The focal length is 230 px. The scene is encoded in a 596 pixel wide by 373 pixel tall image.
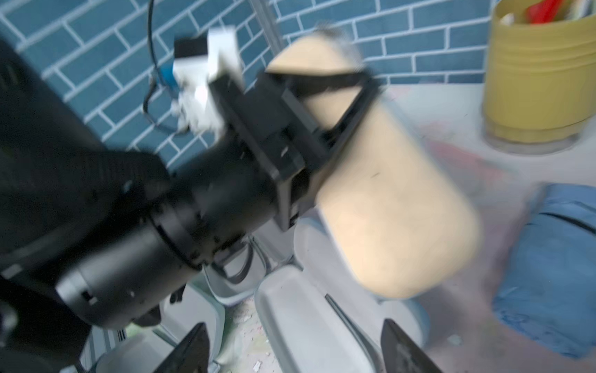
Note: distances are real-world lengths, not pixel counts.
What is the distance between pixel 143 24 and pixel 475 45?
2.130ft

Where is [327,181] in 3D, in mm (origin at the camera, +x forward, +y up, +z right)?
(134, 2, 17)

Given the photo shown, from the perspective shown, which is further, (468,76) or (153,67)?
(153,67)

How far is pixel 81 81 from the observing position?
444 millimetres

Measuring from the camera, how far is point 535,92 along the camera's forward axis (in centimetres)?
26.3

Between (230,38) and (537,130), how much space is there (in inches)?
13.98

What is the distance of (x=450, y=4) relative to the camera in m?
0.420

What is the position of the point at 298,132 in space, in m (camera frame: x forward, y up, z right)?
(0.119, 0.025, 0.000)

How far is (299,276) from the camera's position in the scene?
0.333 metres

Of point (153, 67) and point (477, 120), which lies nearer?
point (477, 120)

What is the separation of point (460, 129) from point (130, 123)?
0.652 metres

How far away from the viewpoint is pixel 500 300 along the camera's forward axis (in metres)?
0.215

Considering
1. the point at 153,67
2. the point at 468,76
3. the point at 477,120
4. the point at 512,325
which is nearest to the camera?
the point at 512,325

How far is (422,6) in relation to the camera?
444mm

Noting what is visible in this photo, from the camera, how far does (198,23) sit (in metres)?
0.564

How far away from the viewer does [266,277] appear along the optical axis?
0.333 meters

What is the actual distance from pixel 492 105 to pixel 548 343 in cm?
25.0

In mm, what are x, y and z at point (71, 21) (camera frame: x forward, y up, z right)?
(420, 279, -412)

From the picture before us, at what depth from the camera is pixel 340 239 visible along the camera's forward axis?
13.0cm

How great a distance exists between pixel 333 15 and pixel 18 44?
59.5cm

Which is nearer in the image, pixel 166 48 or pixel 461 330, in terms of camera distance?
pixel 461 330

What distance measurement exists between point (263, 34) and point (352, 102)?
26.77 inches

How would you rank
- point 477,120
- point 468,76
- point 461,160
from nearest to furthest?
point 461,160, point 477,120, point 468,76
